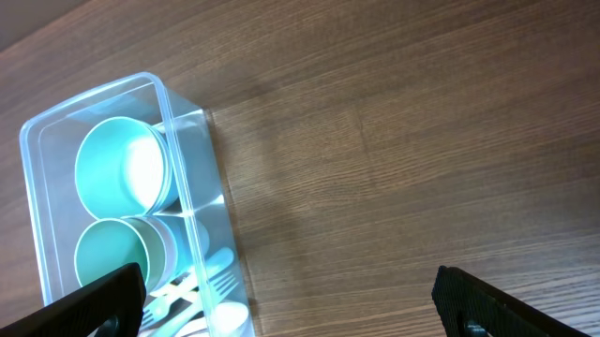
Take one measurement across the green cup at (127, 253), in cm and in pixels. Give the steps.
Actual span ~ 7.9 cm
Edge pixels: (76, 249), (165, 257)
Span in the image = sqrt((165 - 76)**2 + (257 - 249)**2) = 89 px
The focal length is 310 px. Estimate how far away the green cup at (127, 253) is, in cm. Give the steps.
Distance = focal length * actual span / span in the image = 310 * 7.9 / 89 = 27.5 cm
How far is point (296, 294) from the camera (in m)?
0.34
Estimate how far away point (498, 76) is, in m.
0.30
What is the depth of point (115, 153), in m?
0.37
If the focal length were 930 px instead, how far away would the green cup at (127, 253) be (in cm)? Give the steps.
Distance = focal length * actual span / span in the image = 930 * 7.9 / 89 = 82.6 cm
